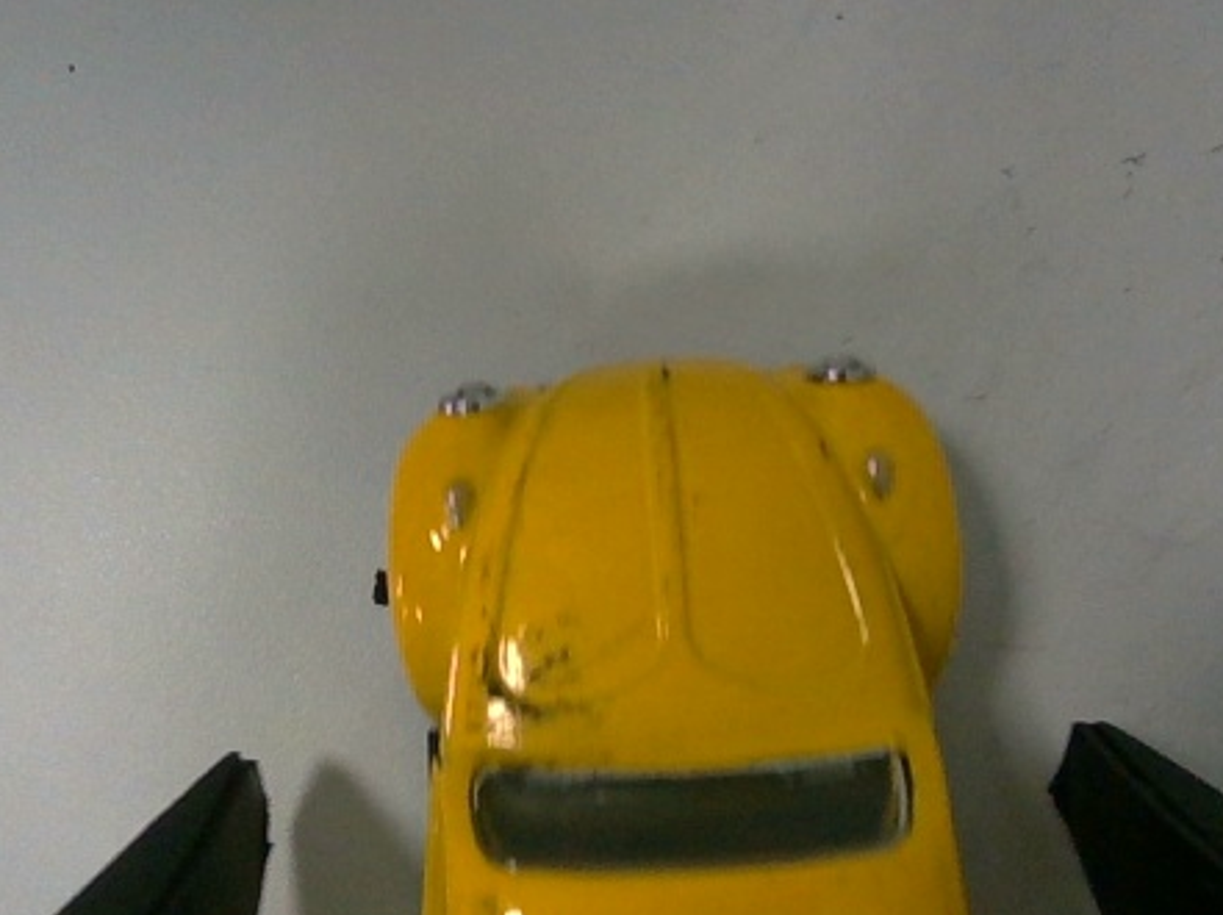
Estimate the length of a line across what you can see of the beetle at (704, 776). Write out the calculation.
Physical size ~ 3.8 cm
Endpoints: (429, 796), (941, 759)
Apparent size = sqrt((941 - 429)**2 + (796 - 759)**2) = 513 px
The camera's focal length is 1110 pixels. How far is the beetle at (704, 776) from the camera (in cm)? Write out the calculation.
Distance from the camera = focal length * physical size / apparent size = 1110 * 3.8 / 513 = 8.2 cm
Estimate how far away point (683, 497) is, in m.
0.084
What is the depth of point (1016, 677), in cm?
10.8
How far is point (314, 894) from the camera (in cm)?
10.9
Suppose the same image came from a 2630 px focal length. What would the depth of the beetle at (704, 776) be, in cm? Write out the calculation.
Distance from the camera = focal length * physical size / apparent size = 2630 * 3.8 / 513 = 19.5 cm
